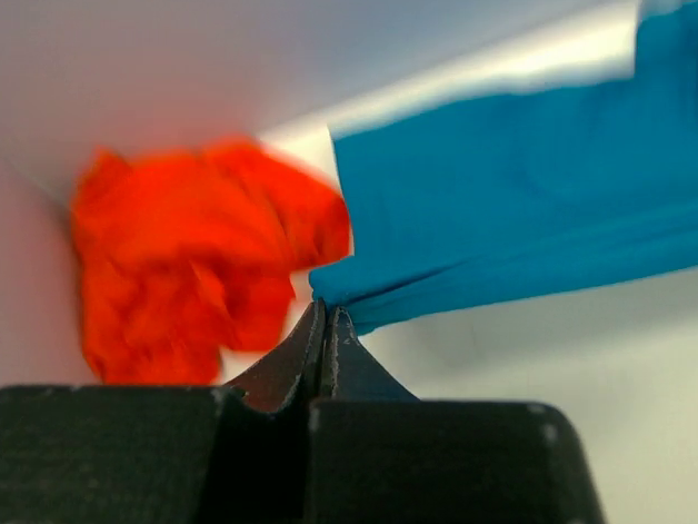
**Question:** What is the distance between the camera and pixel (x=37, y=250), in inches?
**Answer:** 14.3 inches

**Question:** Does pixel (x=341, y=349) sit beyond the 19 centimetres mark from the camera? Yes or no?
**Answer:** No

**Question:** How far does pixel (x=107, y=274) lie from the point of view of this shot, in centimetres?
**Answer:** 38.0 centimetres

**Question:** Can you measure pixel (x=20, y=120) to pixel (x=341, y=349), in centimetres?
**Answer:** 37.9 centimetres

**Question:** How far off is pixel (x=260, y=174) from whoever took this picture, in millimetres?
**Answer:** 432 millimetres

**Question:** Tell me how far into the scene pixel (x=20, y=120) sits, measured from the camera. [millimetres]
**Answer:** 342 millimetres

